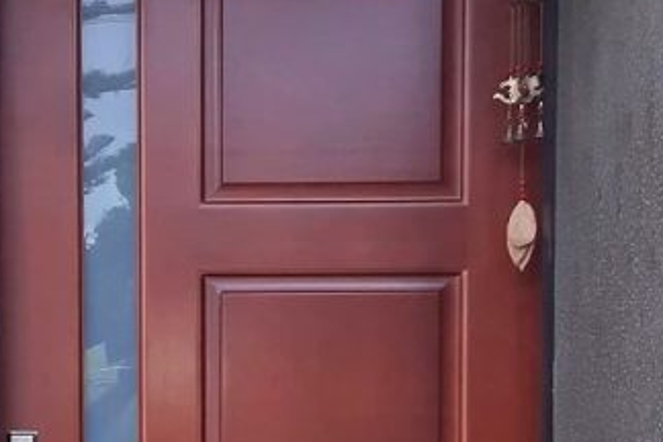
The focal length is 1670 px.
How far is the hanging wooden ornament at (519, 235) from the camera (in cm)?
263.1
